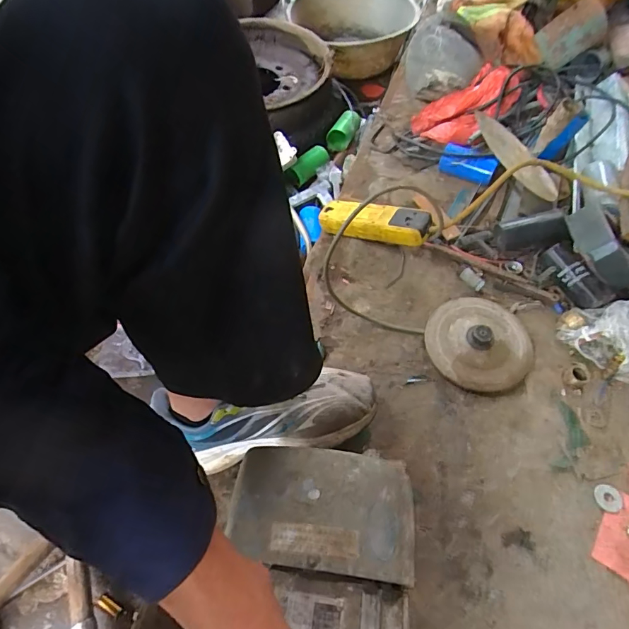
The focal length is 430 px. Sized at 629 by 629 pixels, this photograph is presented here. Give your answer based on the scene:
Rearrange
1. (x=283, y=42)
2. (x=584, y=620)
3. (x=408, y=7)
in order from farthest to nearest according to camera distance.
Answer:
(x=408, y=7) > (x=283, y=42) > (x=584, y=620)

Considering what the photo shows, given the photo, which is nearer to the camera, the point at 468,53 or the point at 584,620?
the point at 584,620

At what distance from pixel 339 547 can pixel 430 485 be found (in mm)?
242

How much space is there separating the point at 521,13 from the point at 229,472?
3.233ft

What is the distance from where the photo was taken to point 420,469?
541 millimetres

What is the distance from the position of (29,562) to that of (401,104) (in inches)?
42.92

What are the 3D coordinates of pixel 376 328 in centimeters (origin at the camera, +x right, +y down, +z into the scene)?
(9.2, 2.1, 63.9)

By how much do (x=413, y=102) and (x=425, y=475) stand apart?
2.600ft

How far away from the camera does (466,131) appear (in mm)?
821

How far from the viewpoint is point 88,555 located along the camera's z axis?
25.3 centimetres

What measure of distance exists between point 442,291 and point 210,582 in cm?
53.4

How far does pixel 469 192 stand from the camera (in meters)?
0.780

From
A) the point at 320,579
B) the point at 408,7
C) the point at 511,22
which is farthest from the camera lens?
the point at 408,7

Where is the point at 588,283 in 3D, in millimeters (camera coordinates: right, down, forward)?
(395, -44, 616)

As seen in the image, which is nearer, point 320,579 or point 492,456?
point 320,579

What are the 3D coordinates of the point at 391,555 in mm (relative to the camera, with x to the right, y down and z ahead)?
(60, 189, 335)

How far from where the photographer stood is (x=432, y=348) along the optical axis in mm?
607

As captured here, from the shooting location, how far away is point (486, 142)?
793 millimetres

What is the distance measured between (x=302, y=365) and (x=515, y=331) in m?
0.376

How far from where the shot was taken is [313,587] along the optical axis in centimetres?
32.2

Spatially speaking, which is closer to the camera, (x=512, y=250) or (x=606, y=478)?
(x=606, y=478)

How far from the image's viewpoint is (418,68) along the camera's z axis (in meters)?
0.906

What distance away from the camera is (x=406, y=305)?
2.173 feet
